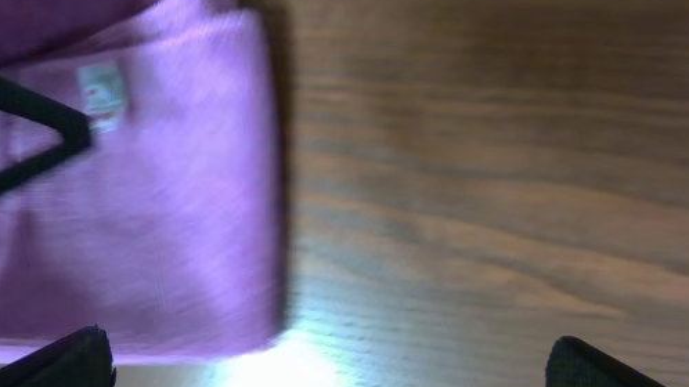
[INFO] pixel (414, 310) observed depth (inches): 7.8
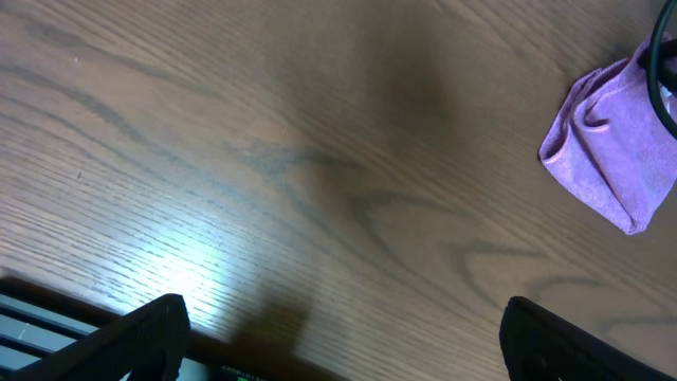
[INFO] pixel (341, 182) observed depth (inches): 12.5
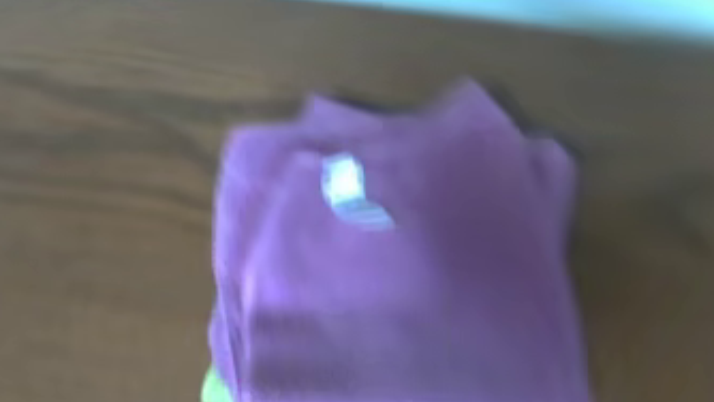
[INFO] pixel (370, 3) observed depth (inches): 16.8
